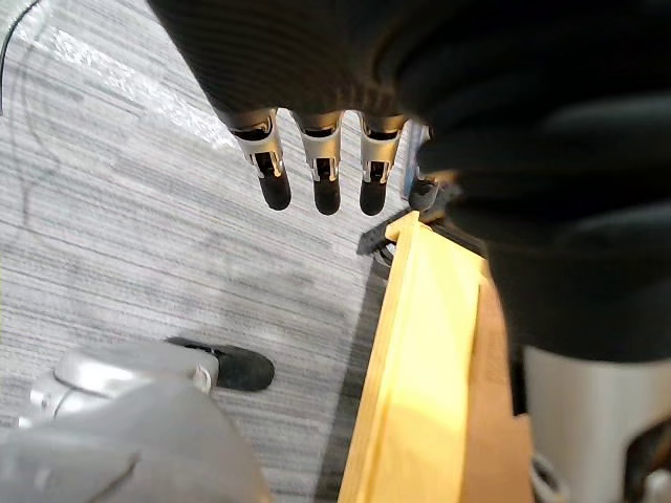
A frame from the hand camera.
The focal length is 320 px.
The distance from the camera to the cardboard box located at (497, 419) is 0.42 m.
The range from the camera to point (367, 189) is 0.17 m.
In the depth comparison of point (307, 258) and point (36, 407), the closer one is point (36, 407).
Along the camera's viewing axis, point (76, 203) is 0.47 m out.
The z-distance from the camera to point (57, 156) is 0.47 m.
Seen from the camera, point (361, 356) lies at a depth of 0.62 m.
